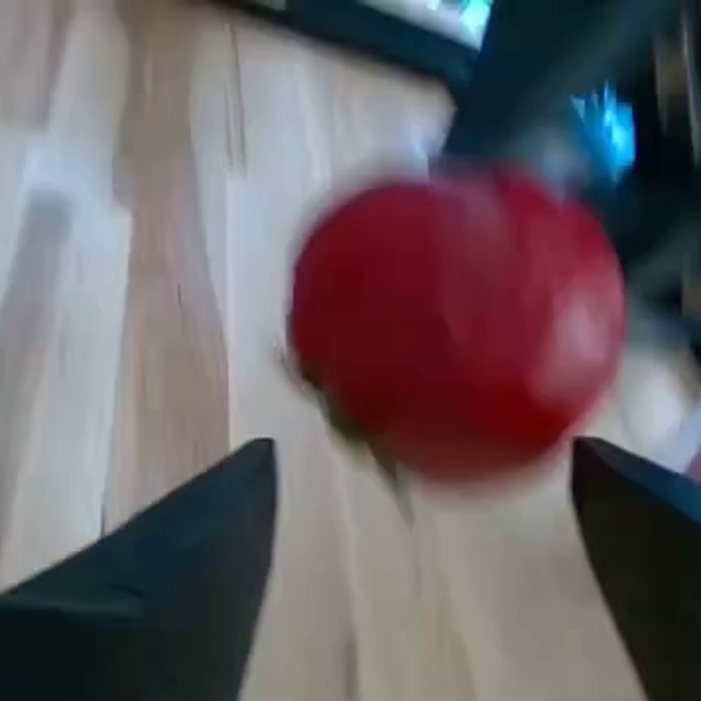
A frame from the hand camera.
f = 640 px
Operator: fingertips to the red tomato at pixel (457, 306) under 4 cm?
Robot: yes
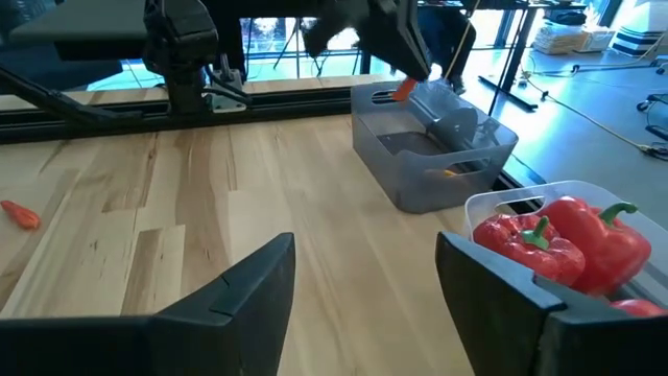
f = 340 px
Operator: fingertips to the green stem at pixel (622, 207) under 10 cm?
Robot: no
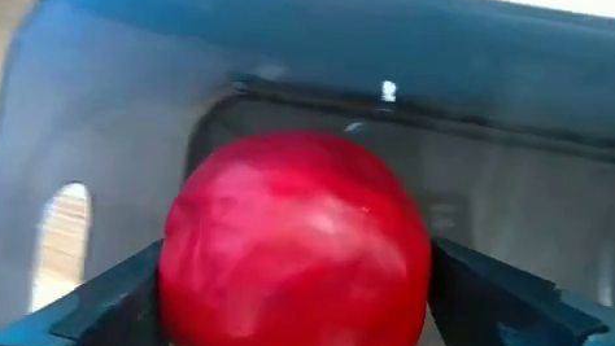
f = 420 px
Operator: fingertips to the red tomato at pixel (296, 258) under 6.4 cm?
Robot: yes
